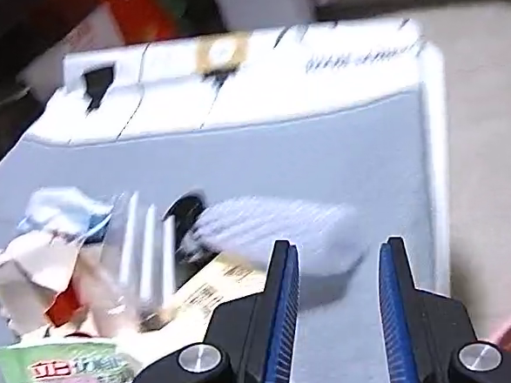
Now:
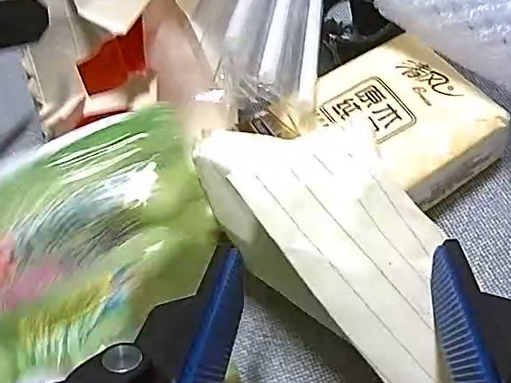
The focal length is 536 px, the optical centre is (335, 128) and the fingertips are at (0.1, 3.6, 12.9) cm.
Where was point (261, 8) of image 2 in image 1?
[137, 253]
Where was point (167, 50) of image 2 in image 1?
[89, 289]
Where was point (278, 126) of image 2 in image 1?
[160, 319]
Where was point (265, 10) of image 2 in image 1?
[139, 254]
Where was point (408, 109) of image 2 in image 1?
[229, 295]
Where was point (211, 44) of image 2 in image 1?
[114, 284]
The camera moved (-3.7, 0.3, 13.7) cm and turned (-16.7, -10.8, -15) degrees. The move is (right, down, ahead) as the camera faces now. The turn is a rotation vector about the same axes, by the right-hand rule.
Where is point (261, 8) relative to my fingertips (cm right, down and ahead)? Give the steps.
In image 1: (137, 253)
Lens distortion: too large to triangulate
Estimated depth ≈ 17.1 cm
Right of the camera = (x − centre x) × depth ÷ focal length = (261 − 335) × 17.1 ÷ 536 = -2.4 cm
Down from the camera = (y − centre y) × depth ÷ focal length = (8 − 128) × 17.1 ÷ 536 = -3.8 cm
From the fingertips = (right, down, depth) − fingertips = (-2.4, -3.8, 17.1) − (0.1, 3.6, 12.9) = (-2.5, -7.4, 4.2) cm
Between the fingers? no
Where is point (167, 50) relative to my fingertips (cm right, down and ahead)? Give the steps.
In image 1: (89, 289)
Lens distortion: too large to triangulate
Estimated depth ≈ 16.9 cm
Right of the camera ≈ -5.5 cm
Down from the camera ≈ -2.6 cm
From the fingertips = (right, down, depth) − fingertips = (-5.5, -2.6, 16.9) − (0.1, 3.6, 12.9) = (-5.6, -6.2, 4.0) cm
Between the fingers? no
